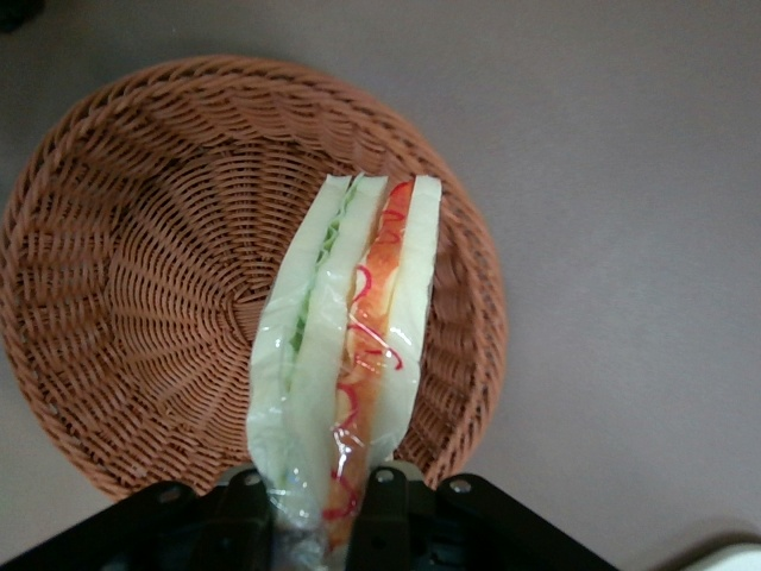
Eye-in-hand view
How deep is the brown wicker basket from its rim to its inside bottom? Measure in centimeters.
4.3
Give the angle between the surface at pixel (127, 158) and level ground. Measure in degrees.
60
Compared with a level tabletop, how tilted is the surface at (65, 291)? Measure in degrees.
59
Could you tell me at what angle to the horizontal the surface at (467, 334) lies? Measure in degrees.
63
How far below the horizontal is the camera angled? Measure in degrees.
76
